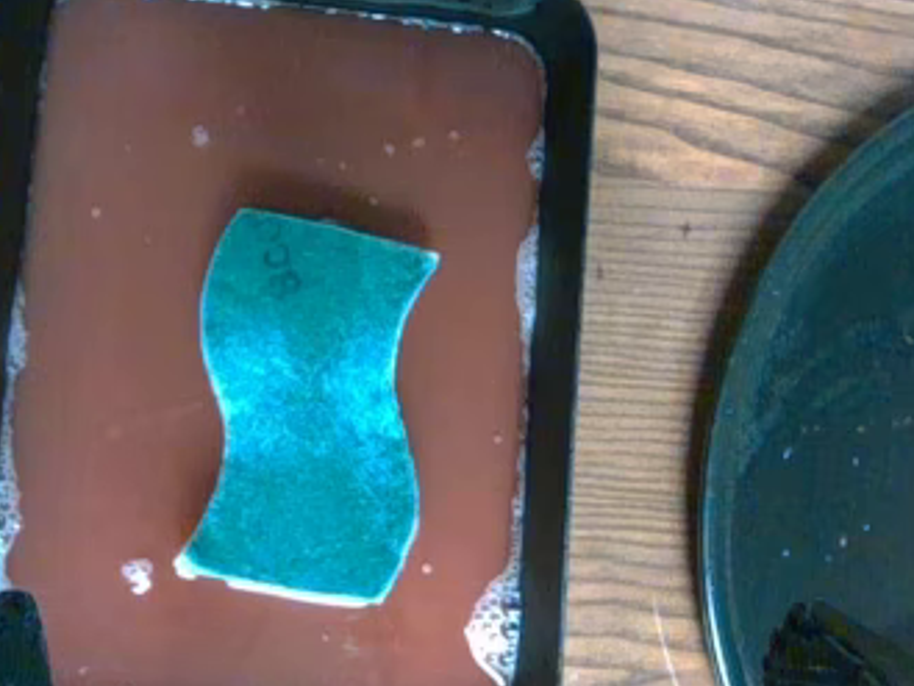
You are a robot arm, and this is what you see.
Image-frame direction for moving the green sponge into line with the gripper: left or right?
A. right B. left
A
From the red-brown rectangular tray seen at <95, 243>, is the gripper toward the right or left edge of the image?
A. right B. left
A
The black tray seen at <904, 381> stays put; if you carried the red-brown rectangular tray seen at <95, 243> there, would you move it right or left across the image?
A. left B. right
B
